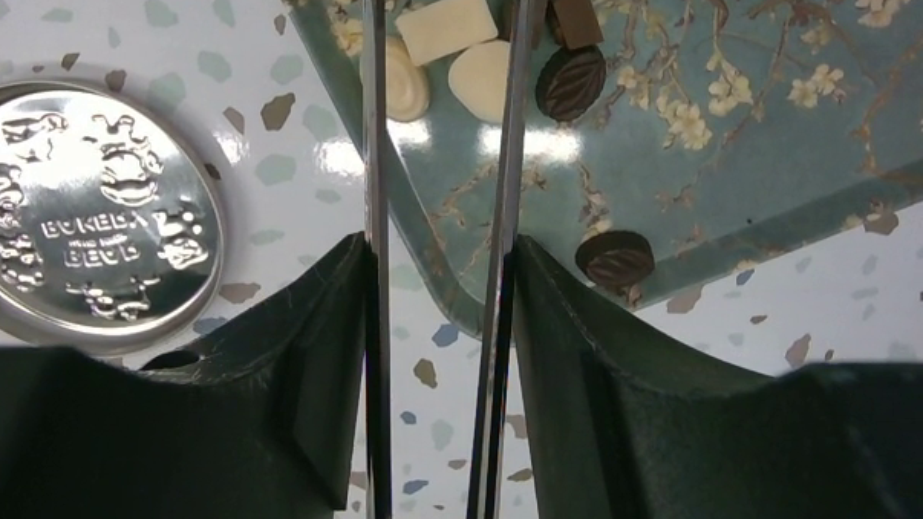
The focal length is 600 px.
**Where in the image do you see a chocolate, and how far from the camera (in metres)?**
(449, 29), 0.239 m

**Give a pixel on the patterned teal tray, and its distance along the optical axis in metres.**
(740, 106), 0.270 m

